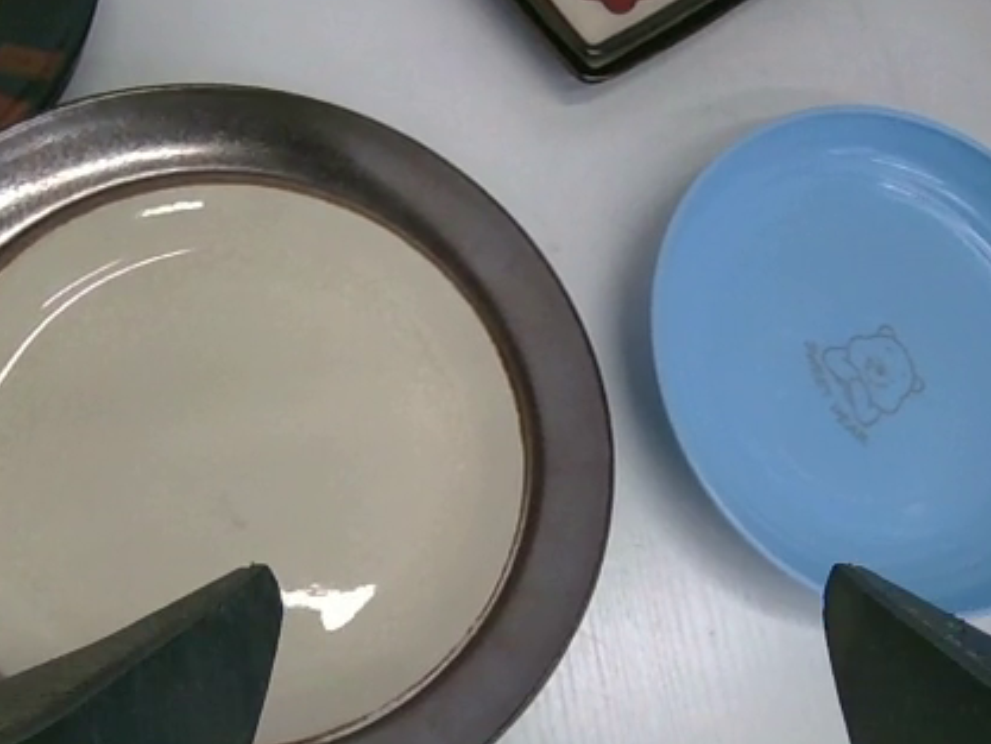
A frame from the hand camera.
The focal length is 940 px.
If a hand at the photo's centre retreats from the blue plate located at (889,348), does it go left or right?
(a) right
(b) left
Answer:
b
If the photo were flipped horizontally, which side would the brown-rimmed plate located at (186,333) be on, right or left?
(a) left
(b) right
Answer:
b
